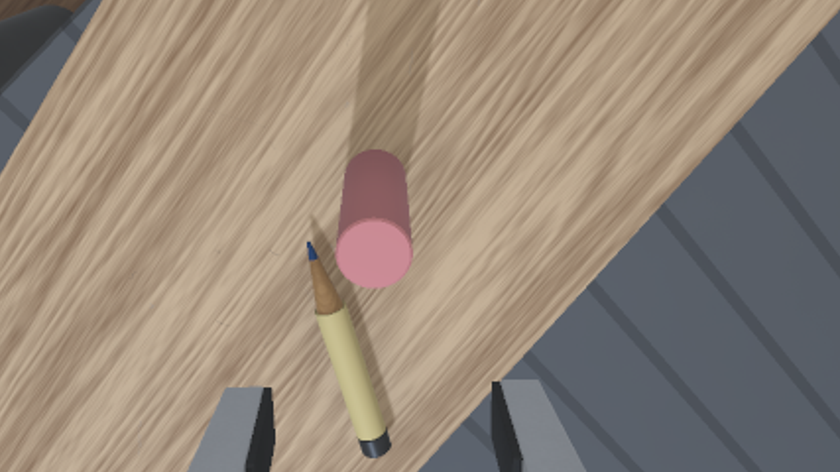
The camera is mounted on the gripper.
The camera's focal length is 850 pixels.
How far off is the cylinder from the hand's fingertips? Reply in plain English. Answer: I estimate 11.3 cm.
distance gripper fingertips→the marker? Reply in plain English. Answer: Around 19.9 cm, I'd say.
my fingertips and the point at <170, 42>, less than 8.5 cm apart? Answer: no
